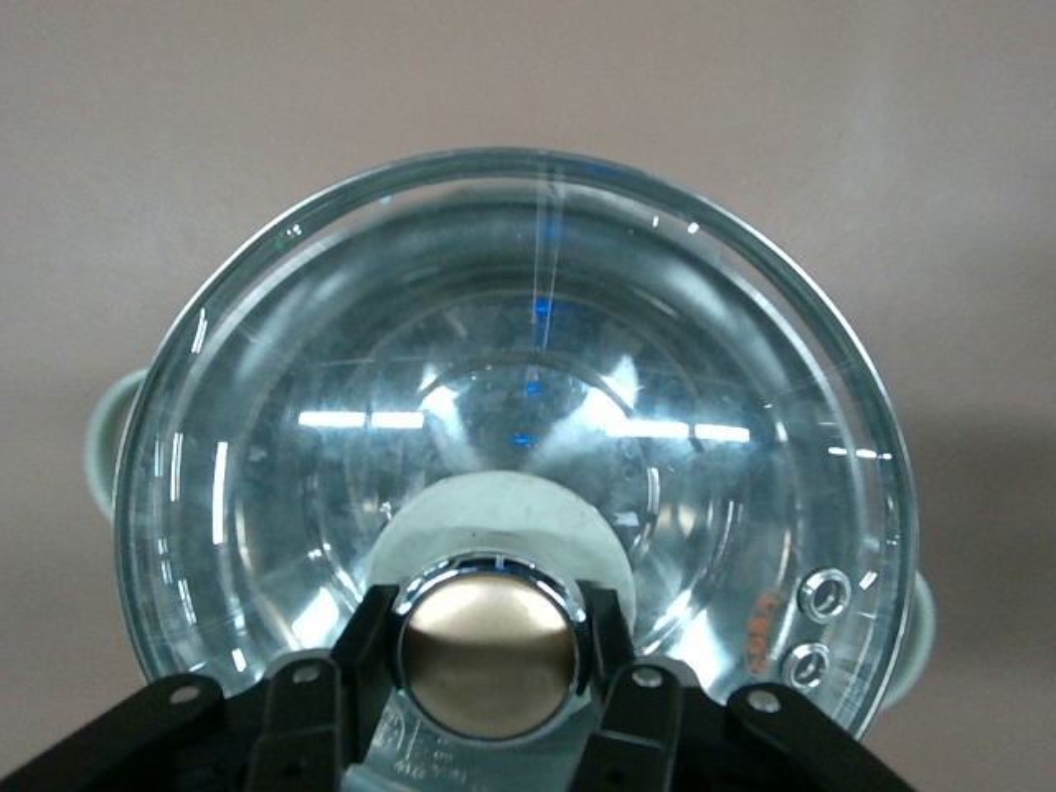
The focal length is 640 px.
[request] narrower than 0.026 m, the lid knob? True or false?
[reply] false
